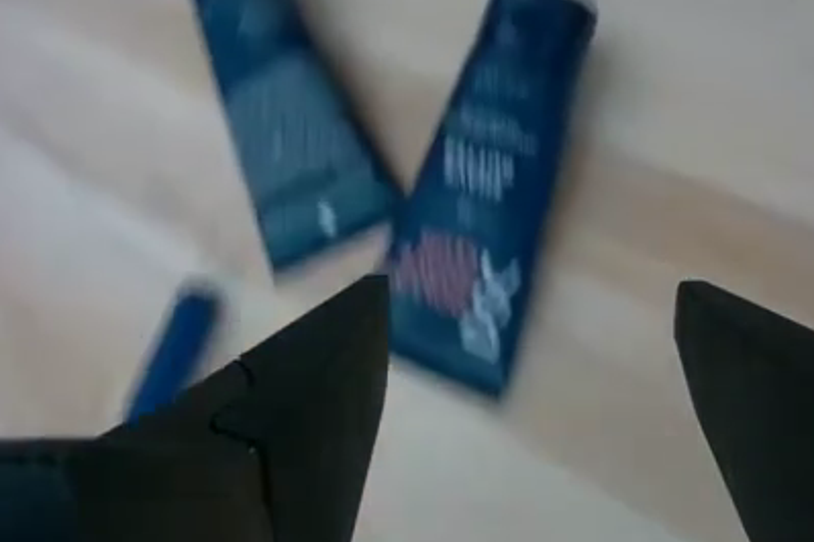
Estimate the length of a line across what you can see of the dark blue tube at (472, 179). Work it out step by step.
Actual size ~ 3.5 cm
Opposite edges: (422, 168), (549, 198)
Apparent size = sqrt((549 - 422)**2 + (198 - 168)**2) = 130 px
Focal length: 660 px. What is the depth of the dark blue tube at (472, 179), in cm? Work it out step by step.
Depth = focal length * actual size / apparent size = 660 * 3.5 / 130 = 17.8 cm
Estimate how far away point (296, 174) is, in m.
0.198
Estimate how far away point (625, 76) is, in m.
0.190
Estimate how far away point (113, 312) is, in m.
0.223
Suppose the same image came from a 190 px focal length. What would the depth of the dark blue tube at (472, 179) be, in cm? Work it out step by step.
Depth = focal length * actual size / apparent size = 190 * 3.5 / 130 = 5.1 cm
